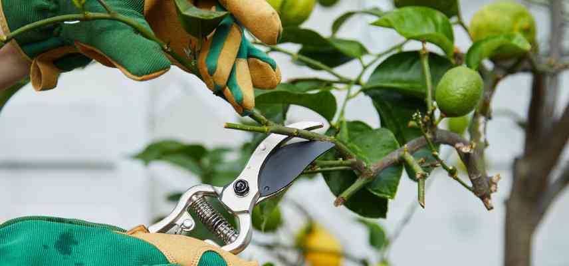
how wide would u say the green lemon seen at (x=458, y=91) is
Report lengths in cm. Tell me briefly.
3 cm, roughly.
Find the depth of the coiled metal spring seen at (x=214, y=220). Report lengths in cm. Tell me briefly.
Depth: 64 cm.
The green leaf seen at (x=369, y=153) width, in cm? Tell me briefly.
That'd be about 6 cm.
Is the coiled metal spring seen at (x=214, y=220) small enough across to fit a 3 cm opening? Yes or no?
yes
Longest side of the coiled metal spring seen at (x=214, y=220) — how long, in cm? Tell me briefly.
Best guess, 4 cm.
How much is the distance from the pruning shears seen at (x=245, y=188) to the green gardening glove seen at (x=235, y=66), in cm? Tell me briefly.
That's roughly 8 cm.
